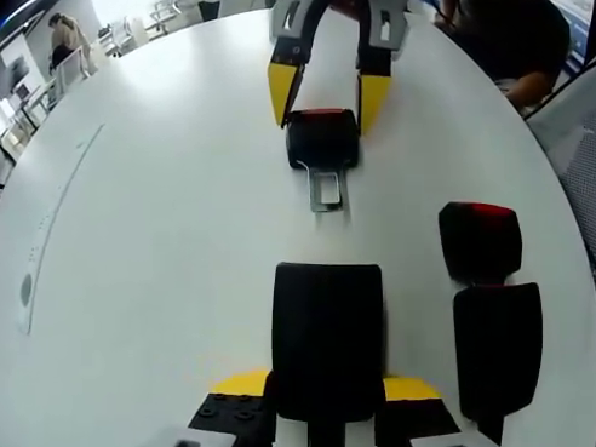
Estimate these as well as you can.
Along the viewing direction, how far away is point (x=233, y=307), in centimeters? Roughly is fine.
13 cm.
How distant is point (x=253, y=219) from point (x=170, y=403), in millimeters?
123 mm.
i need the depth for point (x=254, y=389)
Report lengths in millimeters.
77 mm.
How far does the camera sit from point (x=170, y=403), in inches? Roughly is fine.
4 in.
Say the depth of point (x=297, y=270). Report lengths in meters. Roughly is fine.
0.10 m.
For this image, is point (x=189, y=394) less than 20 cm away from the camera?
Yes.
